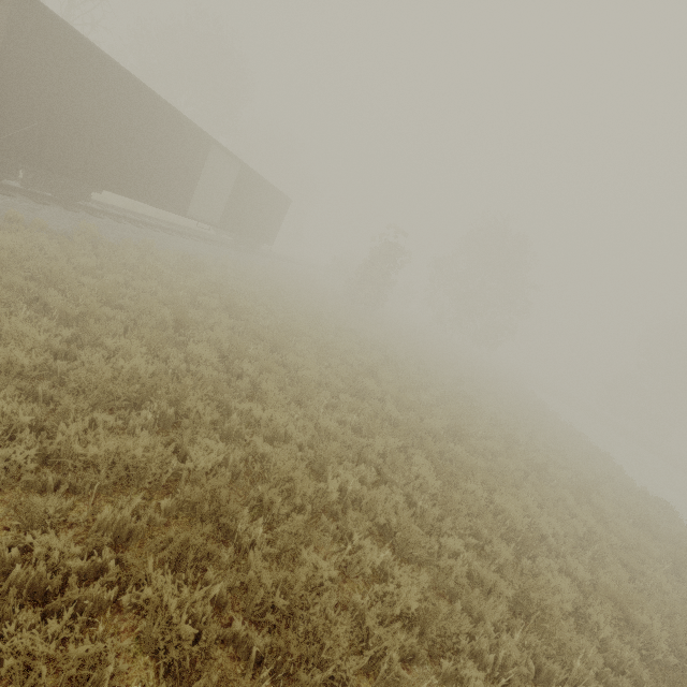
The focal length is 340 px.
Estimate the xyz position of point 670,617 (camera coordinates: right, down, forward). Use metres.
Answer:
(6.23, 5.22, 6.54)

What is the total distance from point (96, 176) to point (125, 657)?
43.9 feet

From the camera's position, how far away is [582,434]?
2194cm

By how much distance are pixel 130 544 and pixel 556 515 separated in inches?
350

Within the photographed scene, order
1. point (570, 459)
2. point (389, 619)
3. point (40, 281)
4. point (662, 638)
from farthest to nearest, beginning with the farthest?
point (570, 459) → point (40, 281) → point (662, 638) → point (389, 619)

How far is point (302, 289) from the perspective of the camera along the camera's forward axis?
23.5 metres

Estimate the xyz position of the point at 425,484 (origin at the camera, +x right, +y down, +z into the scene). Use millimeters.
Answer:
(1584, 2722, 6625)

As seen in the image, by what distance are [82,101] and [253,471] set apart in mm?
11829

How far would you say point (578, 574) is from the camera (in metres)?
6.39

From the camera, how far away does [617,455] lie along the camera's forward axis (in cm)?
2694

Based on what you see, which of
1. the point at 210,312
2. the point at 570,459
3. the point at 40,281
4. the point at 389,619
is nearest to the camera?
the point at 389,619

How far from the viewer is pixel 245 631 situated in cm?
308

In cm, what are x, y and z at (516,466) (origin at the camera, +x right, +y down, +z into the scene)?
(506, 359, 1003)

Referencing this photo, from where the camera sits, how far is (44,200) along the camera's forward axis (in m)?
11.2

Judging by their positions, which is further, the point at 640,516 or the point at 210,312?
the point at 640,516

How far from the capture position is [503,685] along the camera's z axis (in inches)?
157

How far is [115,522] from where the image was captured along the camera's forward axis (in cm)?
337

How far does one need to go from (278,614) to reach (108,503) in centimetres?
219

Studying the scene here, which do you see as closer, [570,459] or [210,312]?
[210,312]

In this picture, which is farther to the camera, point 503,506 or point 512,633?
point 503,506

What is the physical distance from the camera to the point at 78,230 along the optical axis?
11.0m

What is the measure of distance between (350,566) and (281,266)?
87.2ft

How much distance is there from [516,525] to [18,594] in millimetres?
7345
